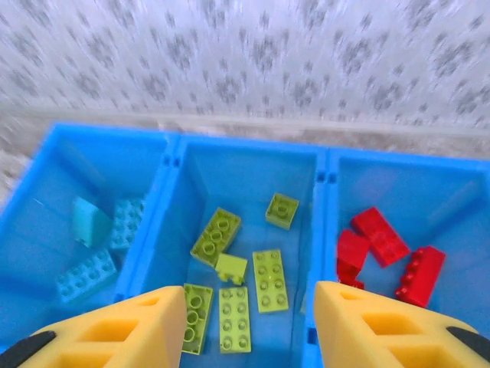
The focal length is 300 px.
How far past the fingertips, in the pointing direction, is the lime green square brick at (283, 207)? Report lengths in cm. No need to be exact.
24 cm

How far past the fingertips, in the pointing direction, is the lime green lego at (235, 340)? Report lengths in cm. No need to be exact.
14 cm

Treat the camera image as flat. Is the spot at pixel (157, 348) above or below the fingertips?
Below

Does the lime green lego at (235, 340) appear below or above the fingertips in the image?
Below

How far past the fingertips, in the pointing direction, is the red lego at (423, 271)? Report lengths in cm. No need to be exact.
17 cm

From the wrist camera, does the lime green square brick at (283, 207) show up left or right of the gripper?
Right

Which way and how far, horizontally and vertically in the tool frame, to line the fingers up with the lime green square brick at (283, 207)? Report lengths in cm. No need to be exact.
4 cm to the right and 11 cm down

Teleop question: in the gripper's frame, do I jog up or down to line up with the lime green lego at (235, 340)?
Down

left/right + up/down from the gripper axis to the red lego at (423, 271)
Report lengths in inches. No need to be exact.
7 in to the right and 5 in down

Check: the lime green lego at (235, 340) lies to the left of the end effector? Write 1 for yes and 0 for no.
1

